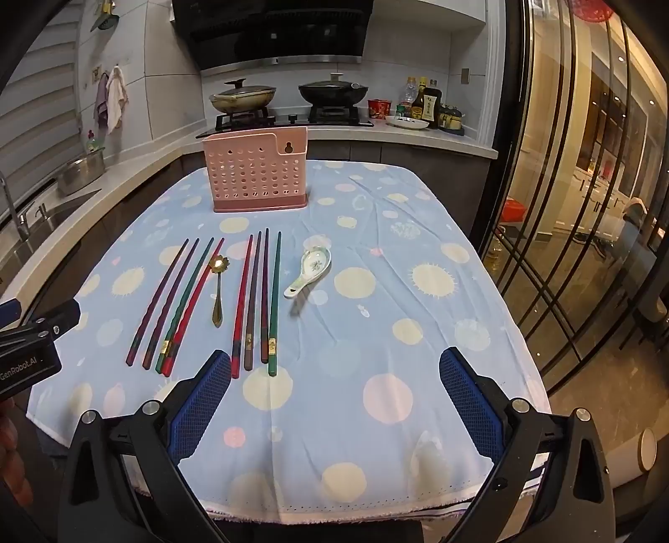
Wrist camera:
estimated depth of pixel (364, 489) ... 0.147 m
farther item, pixel (208, 470) vs pixel (503, 116) ... pixel (503, 116)
pixel (459, 237) or pixel (486, 444) in front ... pixel (486, 444)
